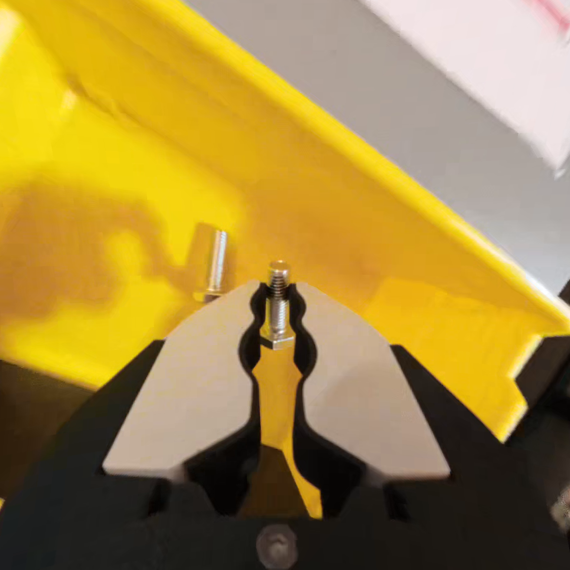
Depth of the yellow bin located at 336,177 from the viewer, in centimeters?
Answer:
Approx. 11.1 centimeters.
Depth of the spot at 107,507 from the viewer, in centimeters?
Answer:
Approx. 5.6 centimeters.
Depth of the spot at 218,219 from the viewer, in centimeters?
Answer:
Approx. 18.3 centimeters.
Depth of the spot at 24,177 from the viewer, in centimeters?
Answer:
Approx. 15.3 centimeters.
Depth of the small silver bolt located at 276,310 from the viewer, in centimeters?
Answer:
Approx. 14.1 centimeters.
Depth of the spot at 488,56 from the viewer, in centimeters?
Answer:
Approx. 20.5 centimeters.
